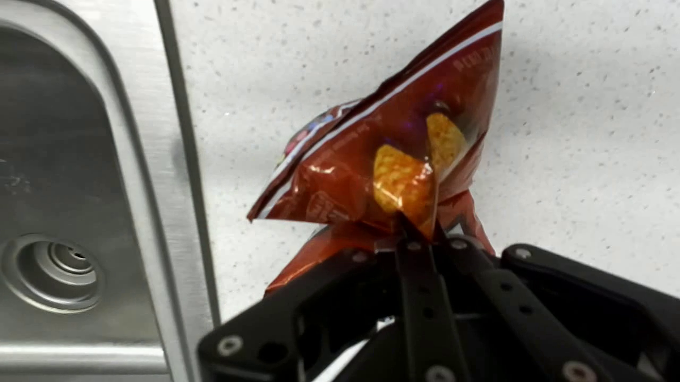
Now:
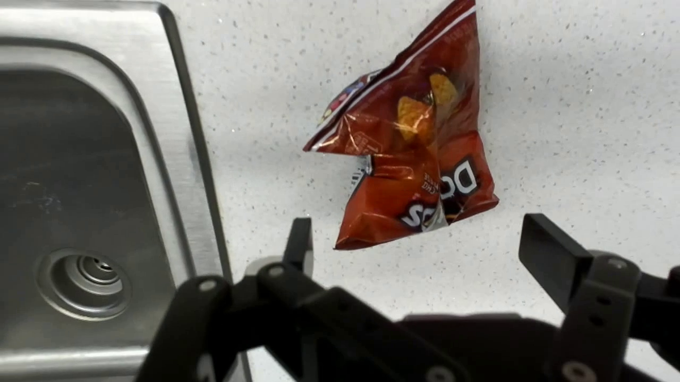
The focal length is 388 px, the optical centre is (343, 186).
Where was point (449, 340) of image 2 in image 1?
on the gripper
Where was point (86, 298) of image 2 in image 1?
[55, 288]
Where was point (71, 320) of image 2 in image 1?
[38, 311]
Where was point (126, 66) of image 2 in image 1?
[99, 26]
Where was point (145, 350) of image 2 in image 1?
[121, 349]
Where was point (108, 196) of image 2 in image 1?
[83, 179]
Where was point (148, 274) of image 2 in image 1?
[125, 267]
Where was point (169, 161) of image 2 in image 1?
[148, 146]
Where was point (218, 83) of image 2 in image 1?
[211, 56]
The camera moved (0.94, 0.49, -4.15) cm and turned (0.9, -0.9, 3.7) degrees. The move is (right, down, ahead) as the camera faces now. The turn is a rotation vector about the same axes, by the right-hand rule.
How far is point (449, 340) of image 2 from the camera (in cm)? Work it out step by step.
In image 1: it moves with the camera, so can't triangulate
Depth ≈ 8.7 cm
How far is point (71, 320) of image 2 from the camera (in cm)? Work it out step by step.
In image 1: (38, 311)
Lens distortion: small
Corrected for the turn = (38, 311) rotated by (-0.9, 0.9, -3.7) degrees = (55, 335)
Shift in x = 55 - 71 = -16 px
Pixels from centre = 55 - 343 = -288 px
Depth = (focal length * move right - pixels from centre * move ahead) / shift = (388 * 0.94 - (-288) * (-4.15)) / (-16) = (364.72 - 1195.2) / (-16) = -830.48 / (-16) = 51.9 cm
